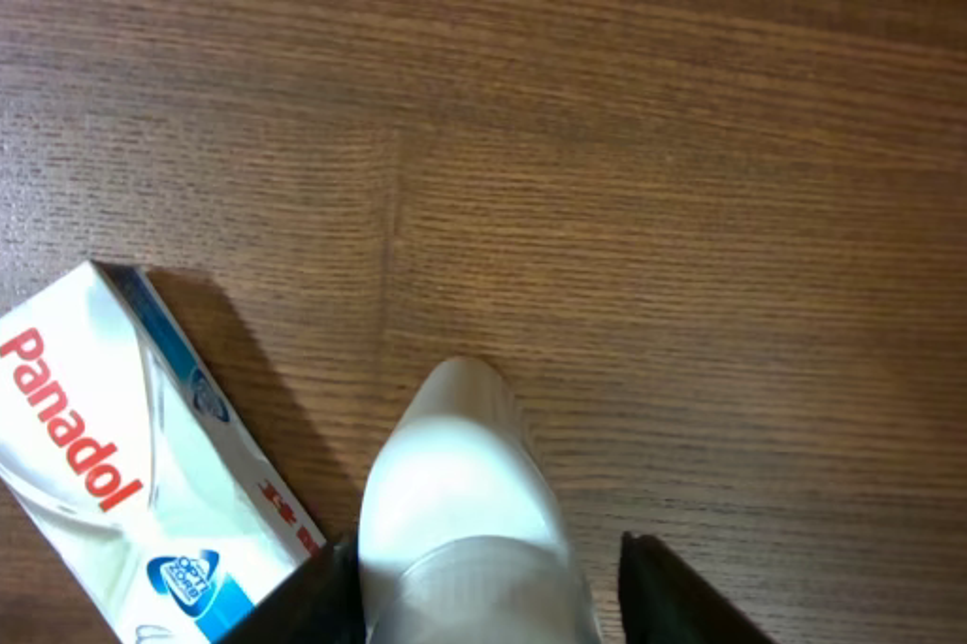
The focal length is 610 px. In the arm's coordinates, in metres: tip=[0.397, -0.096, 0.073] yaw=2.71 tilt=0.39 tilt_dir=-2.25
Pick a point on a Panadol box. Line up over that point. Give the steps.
Panadol box: pixel (102, 473)
Spot straight below the gripper: (507, 561)
Error right in the image ≈ -0.091 m
Error up in the image ≈ 0.000 m
Image right, in the arm's axes = (cos(yaw), sin(yaw)) = (cos(2.71), sin(2.71)) = (-0.908, 0.418)
Image up, in the arm's axes = (-sin(yaw), cos(yaw)) = (-0.418, -0.908)
Move = error right × image right + error up × image up = -0.091 × (-0.908, 0.418) + 0.000 × (-0.418, -0.908) = (0.083, -0.038) m
Target = tip + move = (0.397, -0.096) + (0.083, -0.038) = (0.480, -0.134) m
Length of the move = √(0.083² + (-0.038)²) = 0.091 m
Lined up before the move (within 0.02 m)? 0.091 ≥ 0.02, so no
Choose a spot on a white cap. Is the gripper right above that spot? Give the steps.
White cap: pixel (468, 509)
Spot straight below the gripper: (507, 561)
Error right in the image ≈ -0.007 m
Error up in the image ≈ 0.012 m
Image right, in the arm's axes = (cos(yaw), sin(yaw)) = (cos(2.71), sin(2.71)) = (-0.908, 0.418)
Image up, in the arm's axes = (-sin(yaw), cos(yaw)) = (-0.418, -0.908)
Move = error right × image right + error up × image up = -0.007 × (-0.908, 0.418) + 0.012 × (-0.418, -0.908) = (0.001, -0.014) m
Target = tip + move = (0.397, -0.096) + (0.001, -0.014) = (0.398, -0.110) m
Length of the move = √(0.001² + (-0.014)²) = 0.014 m
Lined up (within 0.02 m)? 0.014 < 0.02, so yes
